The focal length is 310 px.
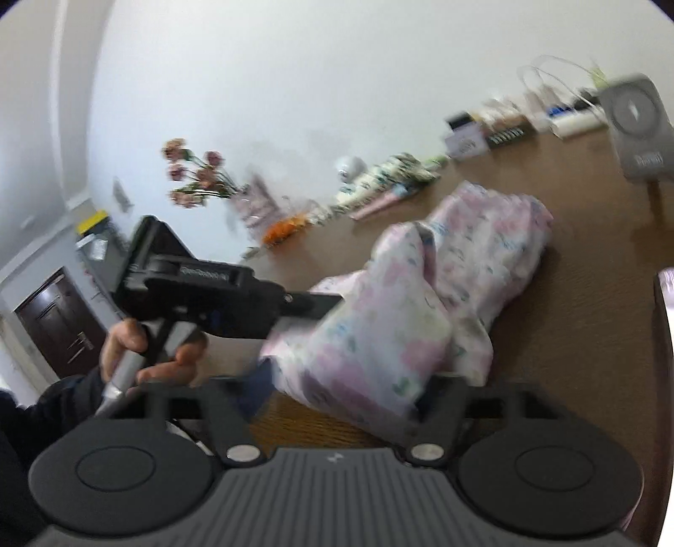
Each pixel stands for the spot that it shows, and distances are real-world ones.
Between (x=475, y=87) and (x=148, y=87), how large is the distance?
126.6 centimetres

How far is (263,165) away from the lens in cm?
103.7

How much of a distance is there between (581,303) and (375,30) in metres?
0.773

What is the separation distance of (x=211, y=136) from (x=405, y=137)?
2.445ft

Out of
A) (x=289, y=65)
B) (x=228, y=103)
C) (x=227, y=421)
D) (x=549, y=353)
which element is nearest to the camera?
(x=227, y=421)

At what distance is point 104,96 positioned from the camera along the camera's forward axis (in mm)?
1072

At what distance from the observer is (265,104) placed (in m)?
0.846

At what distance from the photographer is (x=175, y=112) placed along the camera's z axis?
3.281 ft

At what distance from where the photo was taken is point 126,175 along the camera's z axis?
1.470 m

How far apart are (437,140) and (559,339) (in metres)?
0.740

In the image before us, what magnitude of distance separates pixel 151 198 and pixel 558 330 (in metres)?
1.911

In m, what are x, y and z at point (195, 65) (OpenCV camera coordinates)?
(-0.507, -0.786, 0.807)

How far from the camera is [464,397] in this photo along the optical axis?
77mm

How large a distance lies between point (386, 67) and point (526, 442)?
0.822 m

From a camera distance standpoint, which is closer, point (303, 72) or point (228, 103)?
point (303, 72)

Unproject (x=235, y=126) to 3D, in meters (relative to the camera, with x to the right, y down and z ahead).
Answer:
(-0.367, -0.569, 0.956)

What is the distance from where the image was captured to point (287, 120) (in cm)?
85.9

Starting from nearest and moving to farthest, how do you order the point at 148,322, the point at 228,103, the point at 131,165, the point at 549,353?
the point at 549,353 < the point at 148,322 < the point at 228,103 < the point at 131,165

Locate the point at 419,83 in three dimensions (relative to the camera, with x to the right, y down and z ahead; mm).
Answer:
(196, -501, 627)

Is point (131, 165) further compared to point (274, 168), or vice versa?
point (131, 165)

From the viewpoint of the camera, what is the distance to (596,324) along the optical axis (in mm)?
106

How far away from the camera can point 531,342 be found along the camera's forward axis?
0.433ft

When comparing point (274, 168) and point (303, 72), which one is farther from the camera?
point (274, 168)
